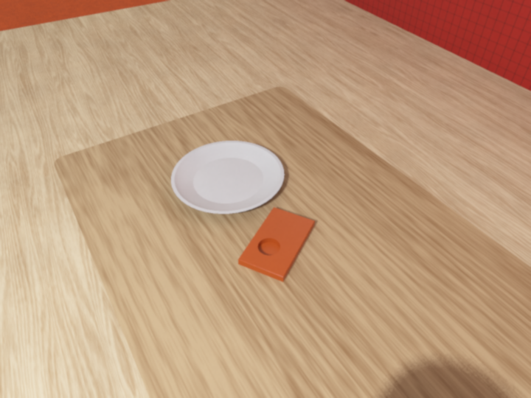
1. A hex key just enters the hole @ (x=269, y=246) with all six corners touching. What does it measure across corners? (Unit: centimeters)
2.3
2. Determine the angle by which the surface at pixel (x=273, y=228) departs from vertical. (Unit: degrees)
90
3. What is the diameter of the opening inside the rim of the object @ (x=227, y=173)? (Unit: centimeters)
12.8
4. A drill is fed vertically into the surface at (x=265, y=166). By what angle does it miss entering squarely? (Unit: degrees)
20
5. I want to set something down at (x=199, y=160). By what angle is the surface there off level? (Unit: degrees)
21
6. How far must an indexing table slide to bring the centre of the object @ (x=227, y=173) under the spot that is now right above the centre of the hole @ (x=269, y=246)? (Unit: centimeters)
12.2
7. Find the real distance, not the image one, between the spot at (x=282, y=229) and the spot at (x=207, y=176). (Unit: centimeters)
13.0
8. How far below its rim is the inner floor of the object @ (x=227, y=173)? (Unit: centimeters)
0.9
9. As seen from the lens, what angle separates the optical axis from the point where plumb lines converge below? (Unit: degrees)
47
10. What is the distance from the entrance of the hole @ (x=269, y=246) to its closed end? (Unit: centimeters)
0.7
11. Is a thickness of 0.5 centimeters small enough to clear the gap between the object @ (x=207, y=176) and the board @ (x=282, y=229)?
yes
